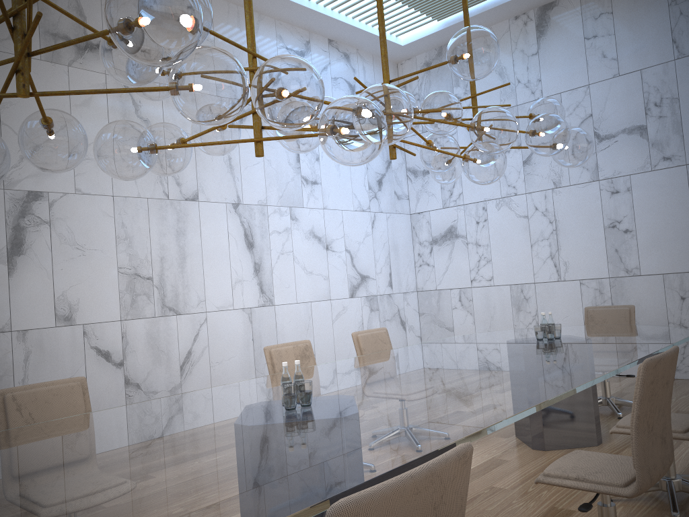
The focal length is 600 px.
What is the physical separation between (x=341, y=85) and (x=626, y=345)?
5915mm

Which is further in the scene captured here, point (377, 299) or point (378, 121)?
point (377, 299)

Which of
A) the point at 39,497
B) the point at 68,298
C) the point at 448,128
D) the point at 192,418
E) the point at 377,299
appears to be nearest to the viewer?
the point at 39,497

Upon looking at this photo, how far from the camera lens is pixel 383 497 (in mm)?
1150

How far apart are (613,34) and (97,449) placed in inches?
300

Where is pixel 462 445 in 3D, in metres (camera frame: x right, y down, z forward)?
(0.27, 0.44, 1.39)

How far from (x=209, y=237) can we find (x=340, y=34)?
3.72m

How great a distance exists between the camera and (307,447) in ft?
6.90

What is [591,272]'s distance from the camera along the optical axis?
772 cm

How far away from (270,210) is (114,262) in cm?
218

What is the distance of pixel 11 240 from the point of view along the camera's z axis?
5.26 metres

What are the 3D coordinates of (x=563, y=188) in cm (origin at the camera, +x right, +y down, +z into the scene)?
(292, -93, 795)

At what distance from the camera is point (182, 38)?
5.71 feet

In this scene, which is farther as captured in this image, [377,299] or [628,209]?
[377,299]

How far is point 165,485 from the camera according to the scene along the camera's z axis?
1.79 meters

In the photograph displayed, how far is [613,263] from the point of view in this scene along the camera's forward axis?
7533 millimetres

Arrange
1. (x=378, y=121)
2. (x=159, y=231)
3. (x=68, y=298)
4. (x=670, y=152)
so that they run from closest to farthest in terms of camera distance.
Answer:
(x=378, y=121) → (x=68, y=298) → (x=159, y=231) → (x=670, y=152)

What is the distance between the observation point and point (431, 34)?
8770mm

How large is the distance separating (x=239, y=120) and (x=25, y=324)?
3390 millimetres

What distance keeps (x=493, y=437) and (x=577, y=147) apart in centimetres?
257

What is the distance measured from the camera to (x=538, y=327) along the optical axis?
4.87 m

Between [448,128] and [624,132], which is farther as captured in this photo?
[624,132]

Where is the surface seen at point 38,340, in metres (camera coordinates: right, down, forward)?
(-2.74, 0.73, 5.35)
